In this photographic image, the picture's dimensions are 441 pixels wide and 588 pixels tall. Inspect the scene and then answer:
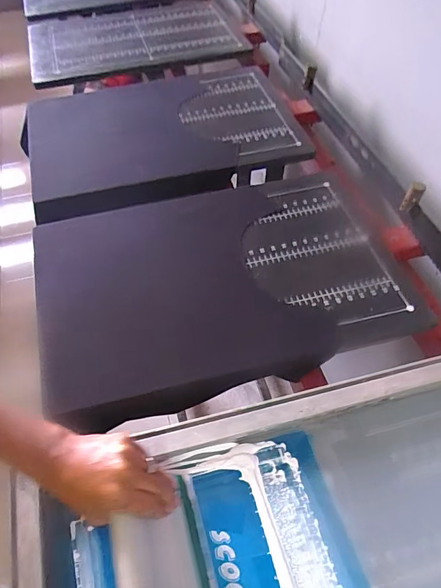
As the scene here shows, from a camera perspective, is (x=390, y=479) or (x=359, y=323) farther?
(x=359, y=323)

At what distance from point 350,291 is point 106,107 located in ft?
2.396

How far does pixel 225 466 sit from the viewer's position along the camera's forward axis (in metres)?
0.467

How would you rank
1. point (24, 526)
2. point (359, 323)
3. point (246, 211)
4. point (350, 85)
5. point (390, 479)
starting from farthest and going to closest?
point (350, 85) → point (246, 211) → point (359, 323) → point (390, 479) → point (24, 526)

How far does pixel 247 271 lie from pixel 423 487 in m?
0.404

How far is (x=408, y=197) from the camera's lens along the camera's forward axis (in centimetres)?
74.6

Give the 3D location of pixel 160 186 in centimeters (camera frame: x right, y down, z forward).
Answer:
(-12.5, -20.4, 84.2)

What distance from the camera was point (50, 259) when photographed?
0.729m

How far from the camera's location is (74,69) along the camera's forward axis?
3.576 ft

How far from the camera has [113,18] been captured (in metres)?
1.251

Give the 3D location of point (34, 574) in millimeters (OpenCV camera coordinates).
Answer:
(-200, 301, 370)

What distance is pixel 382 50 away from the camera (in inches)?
40.32

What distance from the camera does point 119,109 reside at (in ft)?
3.301

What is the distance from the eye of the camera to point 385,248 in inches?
28.95

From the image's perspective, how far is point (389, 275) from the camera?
0.674 meters

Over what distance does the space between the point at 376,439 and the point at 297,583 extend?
0.203 metres

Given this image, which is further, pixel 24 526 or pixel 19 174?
pixel 19 174

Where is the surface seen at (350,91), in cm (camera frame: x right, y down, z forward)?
(32.5, -49.5, 113.5)

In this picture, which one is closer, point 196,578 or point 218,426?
point 196,578

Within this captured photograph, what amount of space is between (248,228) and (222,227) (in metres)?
0.047

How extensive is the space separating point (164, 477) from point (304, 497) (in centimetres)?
17.7

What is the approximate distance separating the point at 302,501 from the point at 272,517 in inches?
1.65

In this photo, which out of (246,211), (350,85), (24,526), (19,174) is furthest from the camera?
(19,174)
